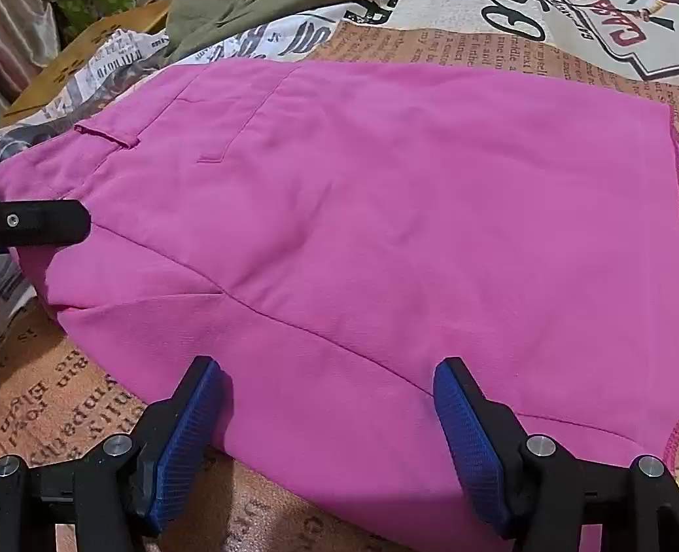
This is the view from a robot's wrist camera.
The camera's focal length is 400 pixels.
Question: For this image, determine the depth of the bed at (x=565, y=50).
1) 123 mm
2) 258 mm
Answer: 2

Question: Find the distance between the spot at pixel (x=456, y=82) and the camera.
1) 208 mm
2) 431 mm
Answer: 1

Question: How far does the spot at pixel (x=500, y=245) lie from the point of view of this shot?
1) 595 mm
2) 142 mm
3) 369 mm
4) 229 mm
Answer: 2

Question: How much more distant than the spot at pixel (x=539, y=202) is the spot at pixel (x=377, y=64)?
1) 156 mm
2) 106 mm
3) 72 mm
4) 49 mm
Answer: 3

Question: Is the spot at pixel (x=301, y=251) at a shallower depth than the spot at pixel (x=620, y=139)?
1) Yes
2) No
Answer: 1

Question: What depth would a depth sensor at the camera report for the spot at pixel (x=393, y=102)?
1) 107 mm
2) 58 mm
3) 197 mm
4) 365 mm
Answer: 3

